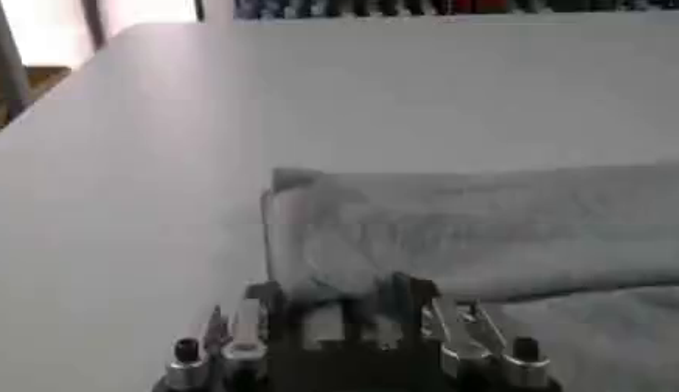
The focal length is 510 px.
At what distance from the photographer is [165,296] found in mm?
240

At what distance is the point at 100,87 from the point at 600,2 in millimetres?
1184

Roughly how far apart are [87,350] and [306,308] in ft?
0.31

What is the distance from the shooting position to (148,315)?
0.23 m

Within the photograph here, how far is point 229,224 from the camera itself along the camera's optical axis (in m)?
0.28

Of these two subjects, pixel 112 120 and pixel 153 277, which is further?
pixel 112 120

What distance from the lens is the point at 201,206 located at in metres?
0.30

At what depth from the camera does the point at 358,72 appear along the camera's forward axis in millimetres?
460

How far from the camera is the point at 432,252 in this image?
238 millimetres

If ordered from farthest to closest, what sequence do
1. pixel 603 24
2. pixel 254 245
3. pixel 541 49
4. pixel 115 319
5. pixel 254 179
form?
pixel 603 24 > pixel 541 49 > pixel 254 179 > pixel 254 245 > pixel 115 319

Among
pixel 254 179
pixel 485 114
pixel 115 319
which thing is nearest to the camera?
pixel 115 319

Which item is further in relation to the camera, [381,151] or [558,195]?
[381,151]

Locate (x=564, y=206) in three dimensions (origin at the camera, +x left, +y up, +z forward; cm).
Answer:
(-12.1, -0.5, 28.4)

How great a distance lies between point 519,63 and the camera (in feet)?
1.54

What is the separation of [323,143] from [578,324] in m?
0.20

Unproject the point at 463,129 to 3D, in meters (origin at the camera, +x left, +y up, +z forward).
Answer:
(-0.087, 0.047, 0.368)

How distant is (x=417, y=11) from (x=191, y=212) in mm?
1192

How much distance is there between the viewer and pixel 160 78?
461mm

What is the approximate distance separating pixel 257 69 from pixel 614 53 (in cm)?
33.2

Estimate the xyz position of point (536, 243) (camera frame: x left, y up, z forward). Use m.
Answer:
(-0.095, -0.023, 0.254)

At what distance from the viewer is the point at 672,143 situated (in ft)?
1.14

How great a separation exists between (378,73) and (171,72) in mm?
194
